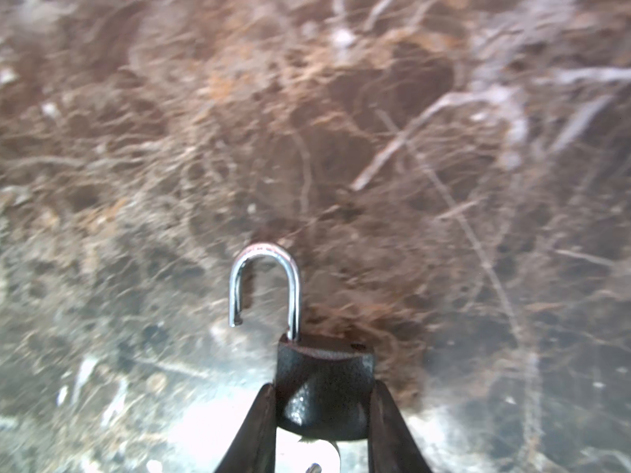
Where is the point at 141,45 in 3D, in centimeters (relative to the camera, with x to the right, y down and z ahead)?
(-6.2, -6.4, 9.9)

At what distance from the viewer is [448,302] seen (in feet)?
0.296

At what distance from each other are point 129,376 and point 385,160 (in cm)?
12.8

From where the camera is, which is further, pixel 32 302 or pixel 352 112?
pixel 32 302

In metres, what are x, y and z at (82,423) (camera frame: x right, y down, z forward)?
(-0.100, 0.075, 0.113)

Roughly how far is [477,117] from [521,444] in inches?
4.18

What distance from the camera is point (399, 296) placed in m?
0.092

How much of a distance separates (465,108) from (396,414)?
0.294ft

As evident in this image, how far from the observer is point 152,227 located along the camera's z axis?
0.103 m

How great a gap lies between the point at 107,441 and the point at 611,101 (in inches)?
8.57

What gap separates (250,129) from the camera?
0.313ft

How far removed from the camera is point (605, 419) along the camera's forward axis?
0.086m

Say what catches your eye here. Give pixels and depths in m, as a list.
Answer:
- padlock [324, 369]: 0.082 m
- shackle [267, 282]: 0.098 m

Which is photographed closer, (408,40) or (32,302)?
(408,40)

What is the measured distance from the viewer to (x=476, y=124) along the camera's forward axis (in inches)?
3.37

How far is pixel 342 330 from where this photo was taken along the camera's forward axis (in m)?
0.095

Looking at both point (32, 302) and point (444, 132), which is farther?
point (32, 302)

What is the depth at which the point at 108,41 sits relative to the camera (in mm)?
100
